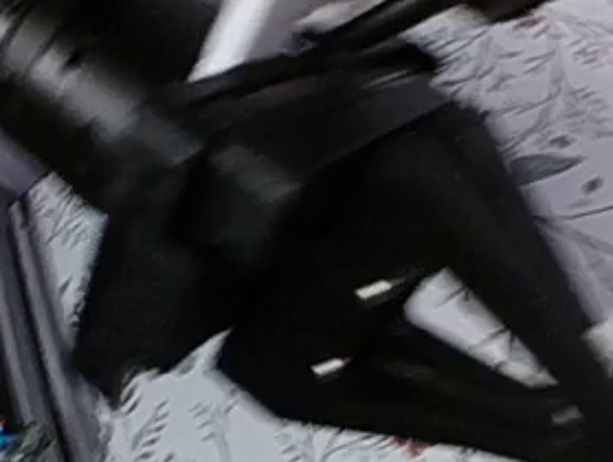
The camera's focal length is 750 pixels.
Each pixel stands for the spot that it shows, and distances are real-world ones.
| measured distance the point at <550, 119> to the point at <179, 207> | 27.6 centimeters |
| the point at <535, 157> distance from viewpoint | 33.9 centimeters |
| d(the point at <242, 337>, the point at <192, 159>) | 5.0 centimeters |
| 3D distance between the point at <535, 157> and the point at <389, 23> | 22.3 centimeters |
| how much farther the point at <550, 119> is than the point at <179, 207> | 23.5 centimeters |
| the point at <242, 337> observed depth | 14.6 centimeters |
